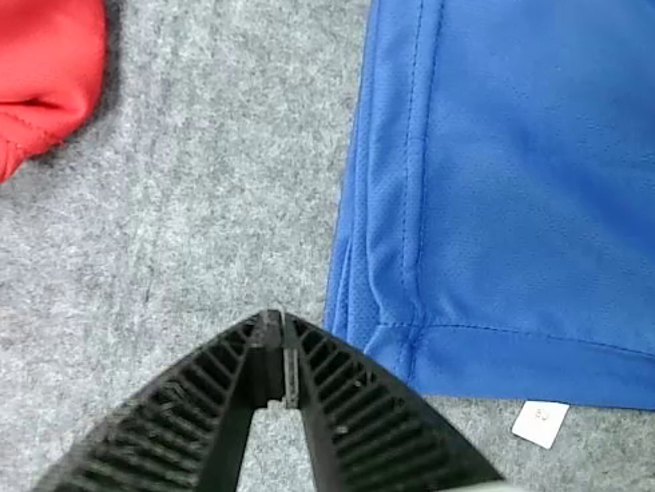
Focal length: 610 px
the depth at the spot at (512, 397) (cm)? 20.6 centimetres
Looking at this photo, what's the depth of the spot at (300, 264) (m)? 0.205 metres
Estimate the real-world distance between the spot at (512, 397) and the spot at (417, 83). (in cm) 10.8 centimetres
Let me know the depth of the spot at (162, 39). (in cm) 19.5 centimetres
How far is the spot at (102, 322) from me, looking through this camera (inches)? 8.2 inches
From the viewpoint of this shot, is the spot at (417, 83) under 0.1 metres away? No
